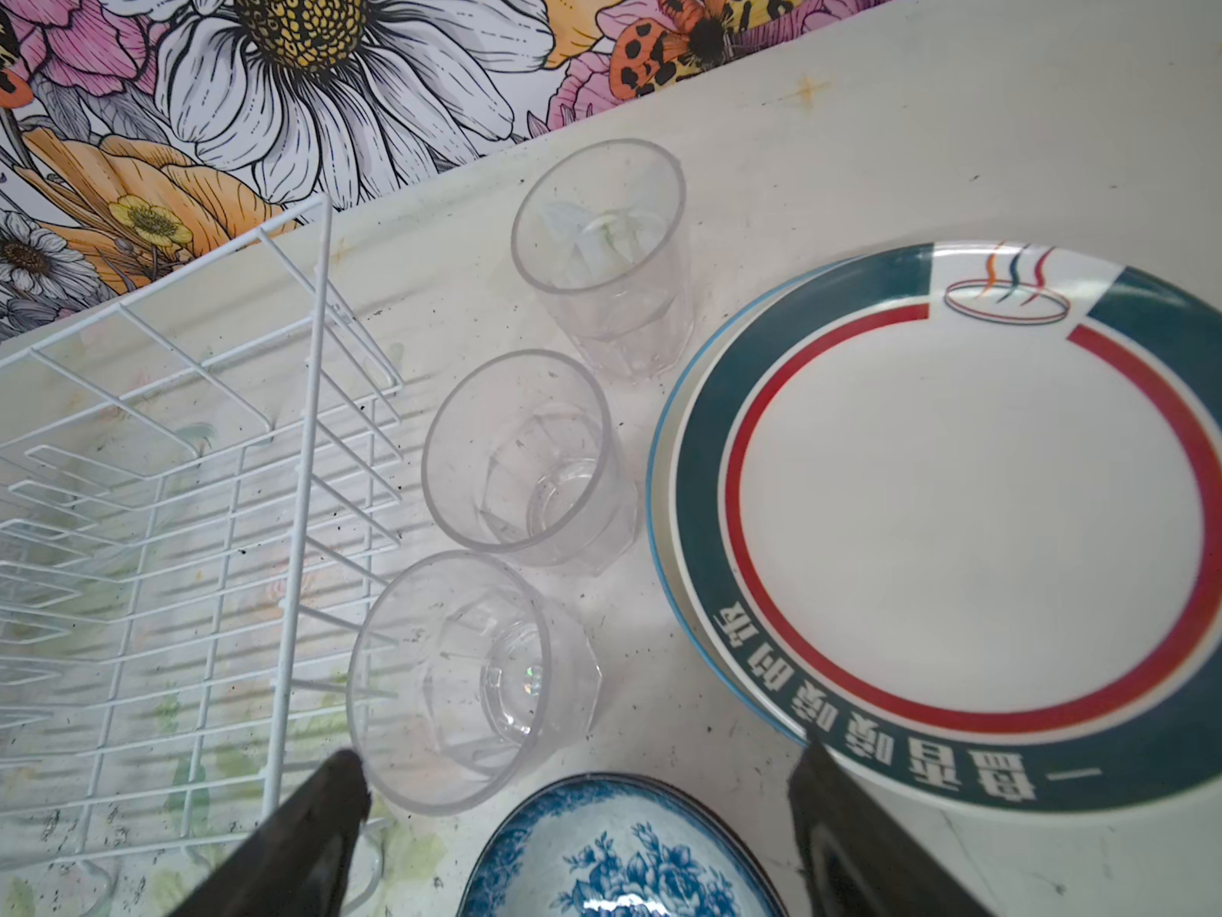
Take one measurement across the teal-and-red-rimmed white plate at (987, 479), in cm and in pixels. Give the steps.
True span: about 19.3 cm
Opposite edges: (988, 244), (988, 805)
Apparent span = 805 - 244 = 561 px
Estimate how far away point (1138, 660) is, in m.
0.16
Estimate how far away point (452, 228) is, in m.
0.41
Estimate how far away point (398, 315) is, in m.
0.40
